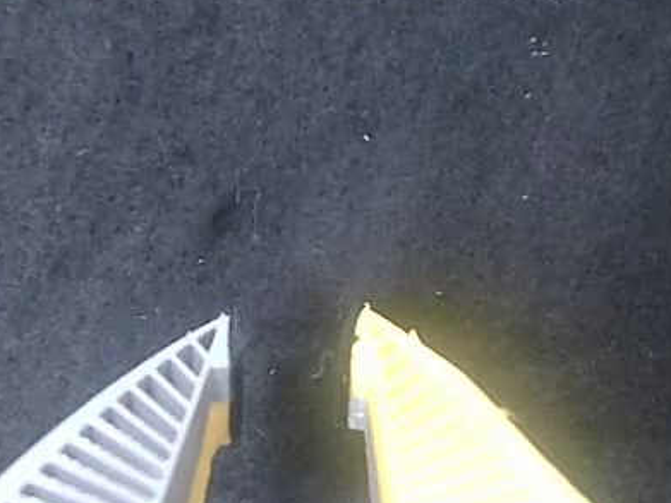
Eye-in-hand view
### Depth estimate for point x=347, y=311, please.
139 mm.

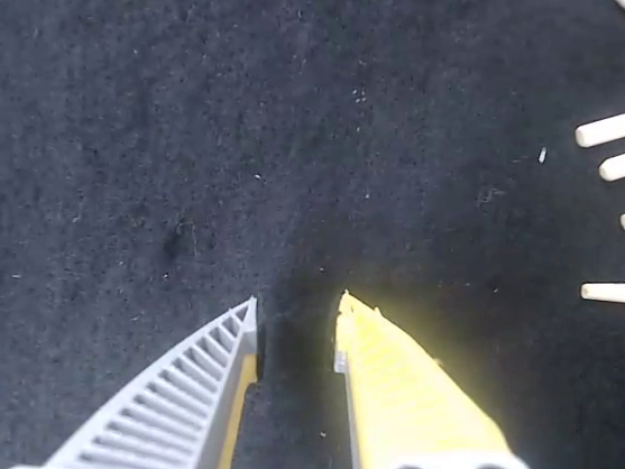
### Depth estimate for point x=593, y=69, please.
135 mm.

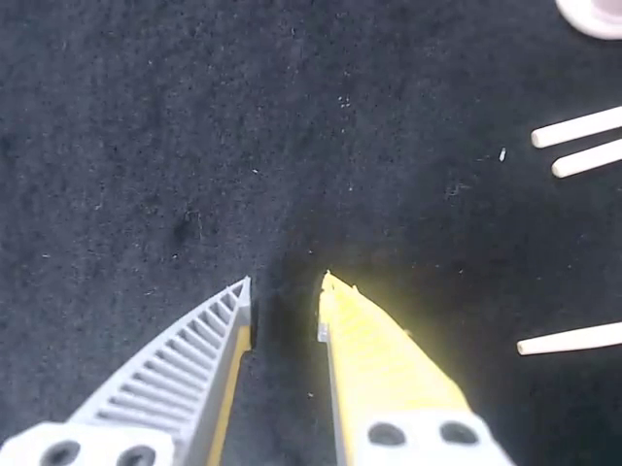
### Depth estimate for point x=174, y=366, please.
92 mm.

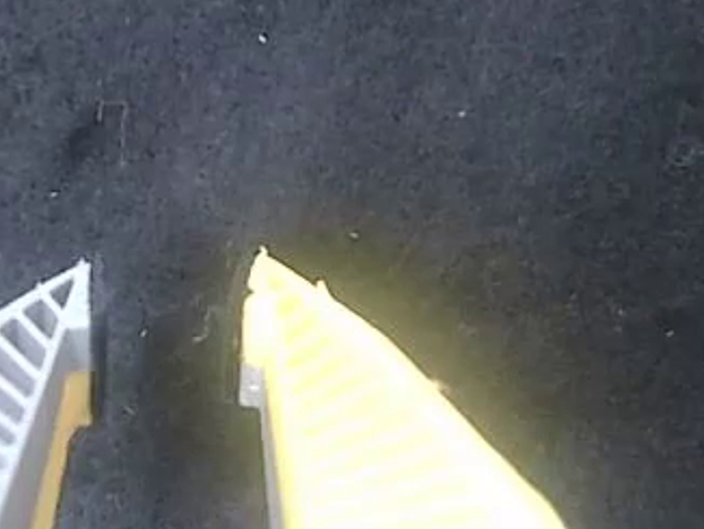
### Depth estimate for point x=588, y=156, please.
144 mm.

